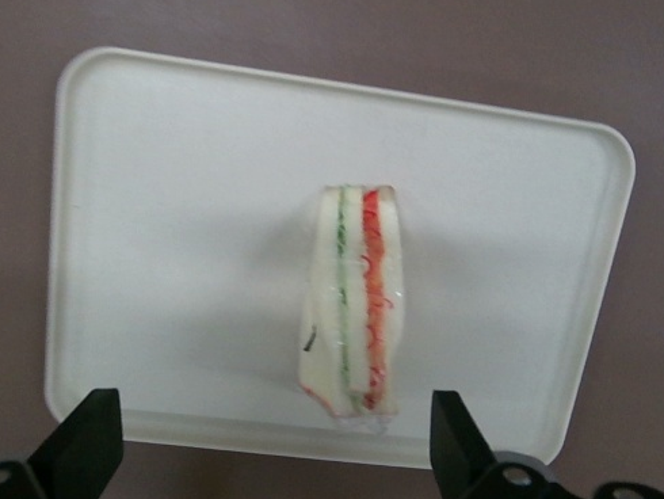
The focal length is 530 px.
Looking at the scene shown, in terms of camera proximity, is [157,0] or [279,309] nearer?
[157,0]

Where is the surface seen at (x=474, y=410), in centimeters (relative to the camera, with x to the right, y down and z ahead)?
(10.7, 12.0, 40.0)

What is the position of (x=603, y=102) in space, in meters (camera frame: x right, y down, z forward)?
(0.183, -0.099, 0.354)

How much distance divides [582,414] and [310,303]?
23.7 cm

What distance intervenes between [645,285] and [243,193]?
0.979 ft

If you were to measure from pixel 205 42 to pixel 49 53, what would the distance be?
0.321ft

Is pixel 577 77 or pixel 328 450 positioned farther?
pixel 328 450

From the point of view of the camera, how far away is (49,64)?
1.054ft

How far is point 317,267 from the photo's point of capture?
0.327 meters

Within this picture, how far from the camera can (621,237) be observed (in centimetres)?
37.9

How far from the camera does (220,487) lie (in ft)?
1.321

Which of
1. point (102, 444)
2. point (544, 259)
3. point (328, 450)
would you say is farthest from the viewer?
point (328, 450)

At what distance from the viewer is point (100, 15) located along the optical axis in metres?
0.317

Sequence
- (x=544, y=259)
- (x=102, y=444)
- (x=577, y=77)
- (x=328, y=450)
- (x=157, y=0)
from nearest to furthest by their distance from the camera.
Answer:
(x=102, y=444) → (x=157, y=0) → (x=577, y=77) → (x=544, y=259) → (x=328, y=450)

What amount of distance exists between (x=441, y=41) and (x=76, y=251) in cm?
27.8

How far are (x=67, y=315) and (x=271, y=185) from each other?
168 mm

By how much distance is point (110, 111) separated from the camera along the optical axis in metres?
0.329

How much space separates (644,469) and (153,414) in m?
0.384

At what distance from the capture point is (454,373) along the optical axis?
1.285 feet

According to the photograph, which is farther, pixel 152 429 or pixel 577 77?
pixel 152 429

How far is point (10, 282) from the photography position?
13.87 inches

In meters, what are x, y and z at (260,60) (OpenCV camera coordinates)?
(-0.046, -0.121, 0.331)

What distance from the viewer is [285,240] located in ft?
1.179
